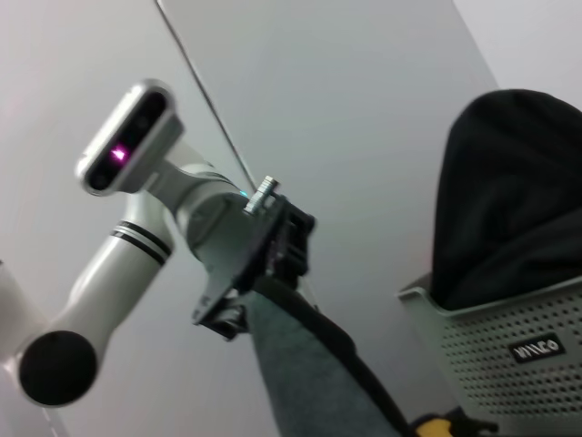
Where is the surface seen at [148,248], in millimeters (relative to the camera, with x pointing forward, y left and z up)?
(492, 132, -25)

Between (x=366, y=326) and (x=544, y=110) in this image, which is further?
(x=366, y=326)

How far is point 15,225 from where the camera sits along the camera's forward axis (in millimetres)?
754

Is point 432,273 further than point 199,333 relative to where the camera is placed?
No

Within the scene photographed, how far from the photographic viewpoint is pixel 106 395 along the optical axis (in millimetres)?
733

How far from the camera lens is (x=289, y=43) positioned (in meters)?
0.786

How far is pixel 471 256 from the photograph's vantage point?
1.766 feet

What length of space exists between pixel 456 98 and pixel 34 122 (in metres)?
0.600

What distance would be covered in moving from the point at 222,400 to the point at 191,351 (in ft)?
0.249

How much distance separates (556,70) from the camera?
0.755 m

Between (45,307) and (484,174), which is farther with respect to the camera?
(45,307)

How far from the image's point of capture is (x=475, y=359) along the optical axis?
57.3cm

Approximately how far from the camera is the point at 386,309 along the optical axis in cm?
76.2

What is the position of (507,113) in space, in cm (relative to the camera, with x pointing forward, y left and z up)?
(52.5, -19.9, 10.1)

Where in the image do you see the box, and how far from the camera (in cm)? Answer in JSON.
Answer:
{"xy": [509, 350], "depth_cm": 53.5}

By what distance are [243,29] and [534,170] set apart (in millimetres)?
455

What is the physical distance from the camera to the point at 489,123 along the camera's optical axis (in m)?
0.529

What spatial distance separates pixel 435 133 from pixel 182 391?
0.505m

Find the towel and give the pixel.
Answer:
(305, 368)
